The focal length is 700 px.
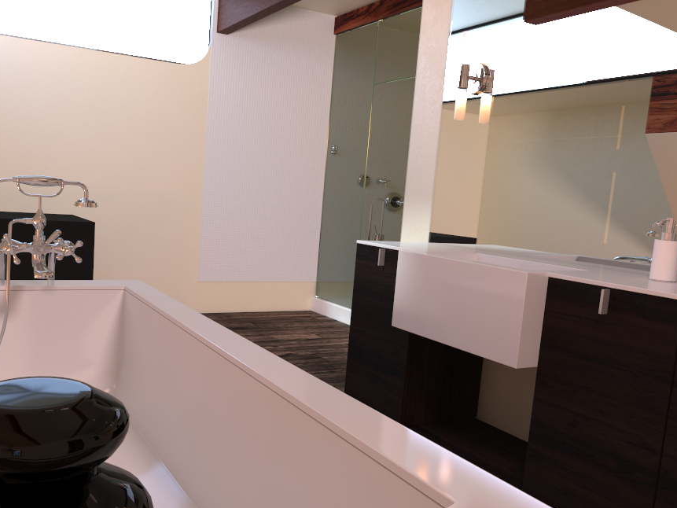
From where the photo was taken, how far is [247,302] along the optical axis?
19.2 ft

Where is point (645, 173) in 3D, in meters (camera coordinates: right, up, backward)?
(0.91, 0.24, -2.05)

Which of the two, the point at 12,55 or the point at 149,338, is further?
the point at 12,55

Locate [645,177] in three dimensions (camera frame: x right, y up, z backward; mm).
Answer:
(913, 228, -2053)

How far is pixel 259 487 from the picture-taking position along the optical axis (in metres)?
1.35

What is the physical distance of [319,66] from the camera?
5944mm

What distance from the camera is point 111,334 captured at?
2.42 metres

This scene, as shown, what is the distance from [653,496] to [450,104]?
5.81 ft

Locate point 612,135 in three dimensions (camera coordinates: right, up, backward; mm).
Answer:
(856, 369, -2165)

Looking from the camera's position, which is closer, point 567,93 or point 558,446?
point 558,446

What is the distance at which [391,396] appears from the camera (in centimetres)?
256

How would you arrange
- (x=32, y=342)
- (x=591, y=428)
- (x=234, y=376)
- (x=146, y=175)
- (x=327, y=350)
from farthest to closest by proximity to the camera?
(x=146, y=175) → (x=327, y=350) → (x=32, y=342) → (x=591, y=428) → (x=234, y=376)

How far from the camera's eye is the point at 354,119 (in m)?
5.66

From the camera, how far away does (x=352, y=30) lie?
575 centimetres

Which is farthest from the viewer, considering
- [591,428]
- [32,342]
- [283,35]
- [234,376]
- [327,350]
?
[283,35]

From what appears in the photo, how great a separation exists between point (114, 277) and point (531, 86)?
3.76 m

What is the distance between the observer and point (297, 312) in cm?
601

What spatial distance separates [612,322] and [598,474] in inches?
15.5

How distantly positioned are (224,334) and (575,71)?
1458 mm

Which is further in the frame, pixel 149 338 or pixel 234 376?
pixel 149 338

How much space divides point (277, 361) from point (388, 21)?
14.1ft

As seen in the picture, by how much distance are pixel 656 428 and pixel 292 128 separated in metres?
4.65

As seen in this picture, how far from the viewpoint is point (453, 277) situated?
2.13 metres
